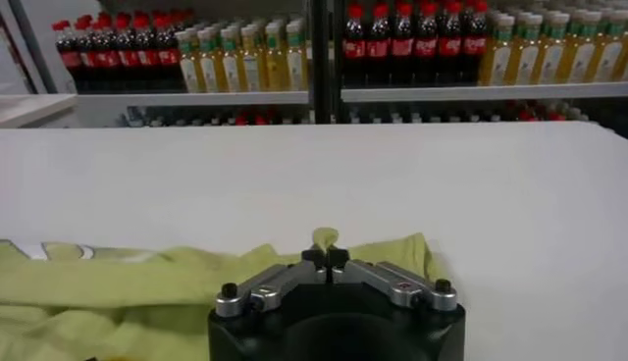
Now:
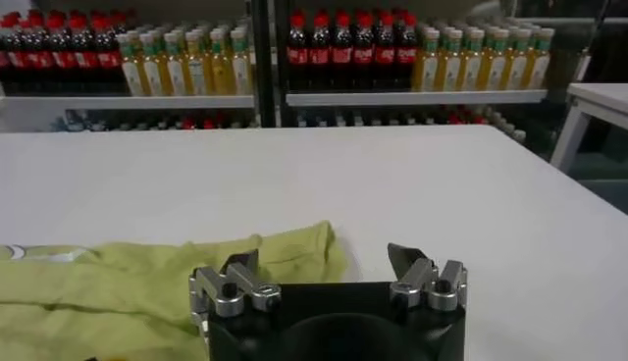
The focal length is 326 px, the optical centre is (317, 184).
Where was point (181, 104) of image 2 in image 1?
[234, 100]
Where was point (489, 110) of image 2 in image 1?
[565, 106]
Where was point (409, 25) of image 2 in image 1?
[480, 12]
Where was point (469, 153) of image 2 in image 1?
[569, 155]
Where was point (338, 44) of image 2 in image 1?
[398, 35]
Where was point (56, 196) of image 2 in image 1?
[121, 193]
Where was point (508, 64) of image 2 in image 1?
[598, 52]
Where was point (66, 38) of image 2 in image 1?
[130, 38]
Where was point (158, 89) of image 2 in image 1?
[213, 86]
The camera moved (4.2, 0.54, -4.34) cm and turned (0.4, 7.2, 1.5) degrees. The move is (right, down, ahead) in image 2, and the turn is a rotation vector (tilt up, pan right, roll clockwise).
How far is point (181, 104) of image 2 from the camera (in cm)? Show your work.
Match in image 1: (234, 100)
Lens distortion: small
Corrected for the turn = (234, 100) rotated by (-0.4, -7.2, -1.5) degrees = (187, 102)
Parallax in x = 187 - 181 = 6 px, too small to triangulate
Depth ≈ 108.7 cm
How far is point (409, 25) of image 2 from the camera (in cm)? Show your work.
Match in image 1: (480, 12)
Lens distortion: small
Corrected for the turn = (480, 12) rotated by (-0.4, -7.2, -1.5) degrees = (427, 20)
Parallax in x = 427 - 409 = 18 px
Pixels from centre = 427 - 317 = 110 px
Depth = (focal length · move right - pixels from centre · move ahead) / parallax = (326 · 4.2 - 110 · (-4.34)) / 18 = (1369.2 - (-477.4)) / 18 = 1846.6 / 18 = 102.6 cm
